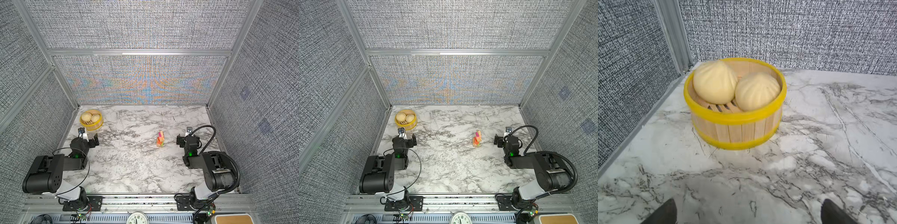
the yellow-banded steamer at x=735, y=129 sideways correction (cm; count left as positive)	1.3
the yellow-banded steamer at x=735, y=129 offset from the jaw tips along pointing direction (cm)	11.0
